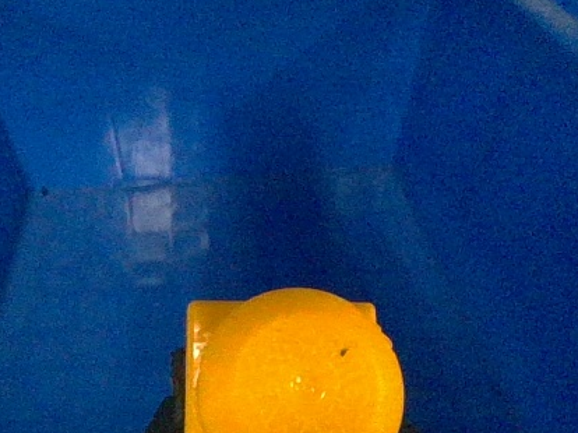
**Question:** Which way, up or down in its own camera frame, should the end effector shift to point directly at the yellow brick seen at (293, 408)? Format: JSON
**Answer:** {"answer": "up"}

**Question:** What's the camera's distance to the yellow brick seen at (293, 408) in centimeters? Format: JSON
**Answer:** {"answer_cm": 6.9}

